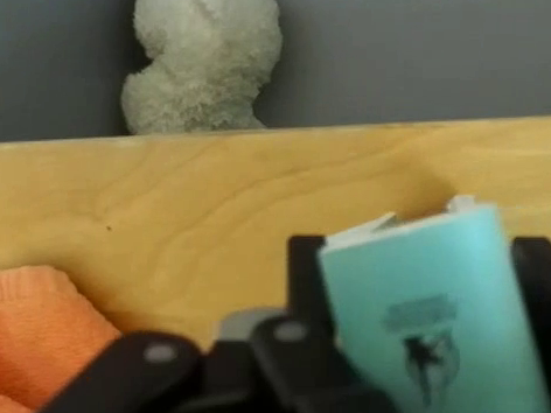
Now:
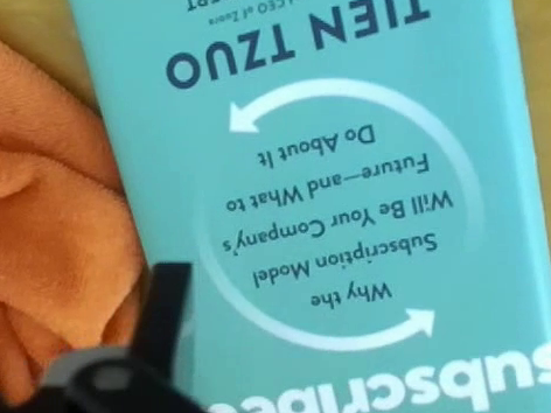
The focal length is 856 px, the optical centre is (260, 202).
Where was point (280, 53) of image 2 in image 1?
hidden
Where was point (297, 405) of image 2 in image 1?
out of view
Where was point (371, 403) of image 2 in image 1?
out of view
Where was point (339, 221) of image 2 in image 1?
out of view
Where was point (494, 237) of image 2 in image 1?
out of view
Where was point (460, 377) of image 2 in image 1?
out of view
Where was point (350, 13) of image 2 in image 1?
hidden
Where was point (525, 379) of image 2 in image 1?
out of view
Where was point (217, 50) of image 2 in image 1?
hidden
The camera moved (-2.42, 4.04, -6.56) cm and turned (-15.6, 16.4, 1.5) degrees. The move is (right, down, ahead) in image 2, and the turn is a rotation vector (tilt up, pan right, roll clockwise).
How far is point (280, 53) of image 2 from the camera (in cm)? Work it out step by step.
Match in image 1: hidden, so can't triangulate
Depth ≈ 32.1 cm
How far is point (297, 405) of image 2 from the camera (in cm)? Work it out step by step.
Match in image 1: out of view, so can't triangulate
Depth ≈ 37.0 cm
